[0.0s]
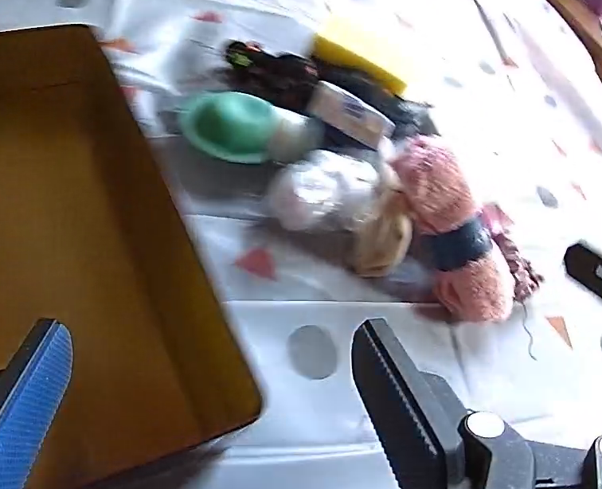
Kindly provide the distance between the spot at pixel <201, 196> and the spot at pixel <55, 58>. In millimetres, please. About 143 millimeters
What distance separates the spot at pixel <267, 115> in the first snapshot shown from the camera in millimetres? About 311 millimeters
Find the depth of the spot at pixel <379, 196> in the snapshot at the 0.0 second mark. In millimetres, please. About 301 millimeters
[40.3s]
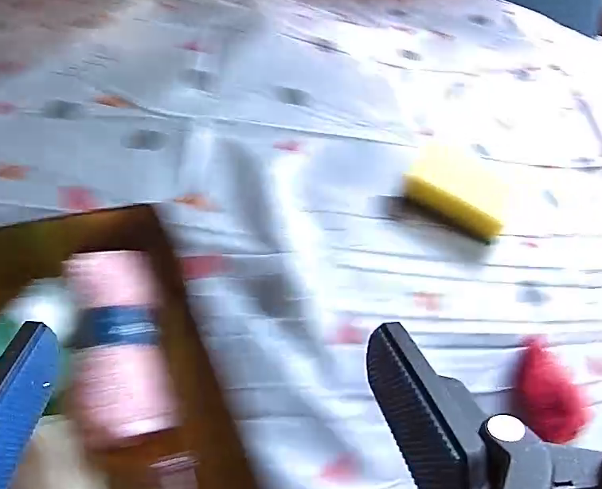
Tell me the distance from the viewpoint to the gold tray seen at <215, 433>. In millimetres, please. About 263 millimeters
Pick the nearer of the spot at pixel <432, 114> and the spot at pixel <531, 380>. The spot at pixel <531, 380>
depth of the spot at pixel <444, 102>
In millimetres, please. About 571 millimeters
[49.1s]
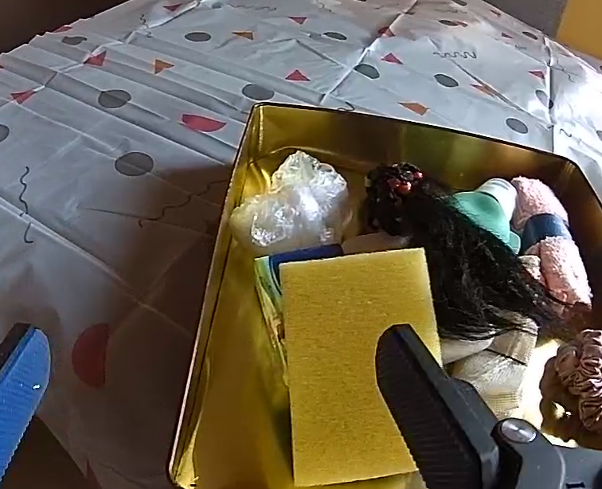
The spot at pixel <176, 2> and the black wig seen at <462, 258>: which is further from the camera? The spot at pixel <176, 2>
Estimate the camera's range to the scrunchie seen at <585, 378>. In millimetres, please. About 251 millimeters
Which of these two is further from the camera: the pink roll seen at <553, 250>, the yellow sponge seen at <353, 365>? The pink roll
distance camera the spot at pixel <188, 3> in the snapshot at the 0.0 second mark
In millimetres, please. About 439 millimeters
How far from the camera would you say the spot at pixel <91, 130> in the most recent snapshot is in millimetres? About 372 millimeters
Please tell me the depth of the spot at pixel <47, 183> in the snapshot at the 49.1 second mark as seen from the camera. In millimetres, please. About 321 millimeters
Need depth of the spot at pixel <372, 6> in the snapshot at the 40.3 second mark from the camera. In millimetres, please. About 767 millimeters
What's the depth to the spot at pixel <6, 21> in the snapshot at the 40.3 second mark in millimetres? About 563 millimeters
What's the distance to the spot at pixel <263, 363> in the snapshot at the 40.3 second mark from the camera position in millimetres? About 303 millimeters
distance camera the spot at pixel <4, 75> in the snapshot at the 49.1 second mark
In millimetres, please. About 413 millimeters
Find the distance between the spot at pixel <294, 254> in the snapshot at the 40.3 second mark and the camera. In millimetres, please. About 360 millimeters
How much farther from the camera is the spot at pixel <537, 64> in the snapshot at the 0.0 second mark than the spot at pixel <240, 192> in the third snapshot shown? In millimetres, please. 269 millimeters
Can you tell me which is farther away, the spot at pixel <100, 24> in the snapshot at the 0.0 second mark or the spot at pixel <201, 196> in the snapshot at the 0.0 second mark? The spot at pixel <100, 24> in the snapshot at the 0.0 second mark
